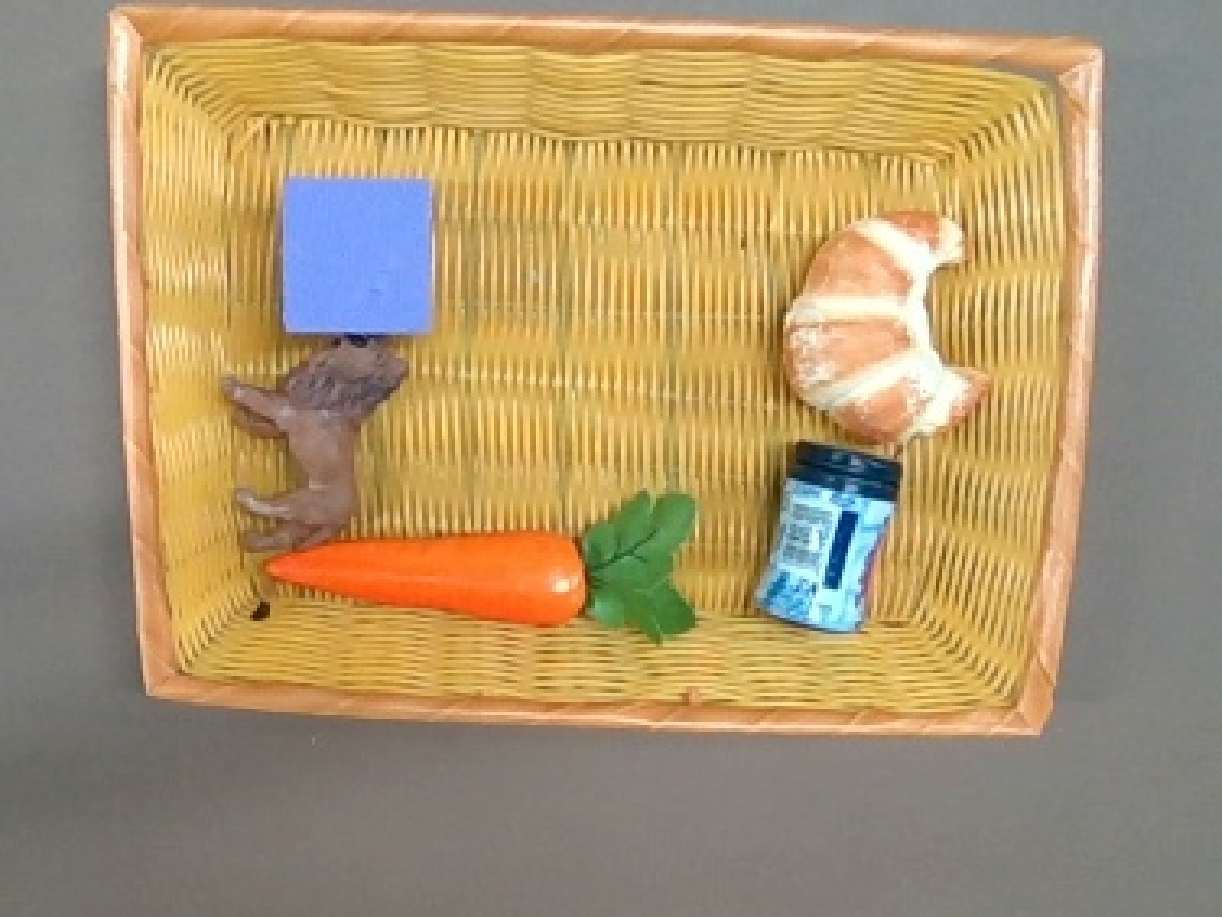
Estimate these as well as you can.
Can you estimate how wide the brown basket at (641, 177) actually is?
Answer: About 15.4 in
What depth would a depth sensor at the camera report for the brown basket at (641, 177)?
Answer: About 21.8 in
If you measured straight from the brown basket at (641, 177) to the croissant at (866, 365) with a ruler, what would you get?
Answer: About 5.1 in
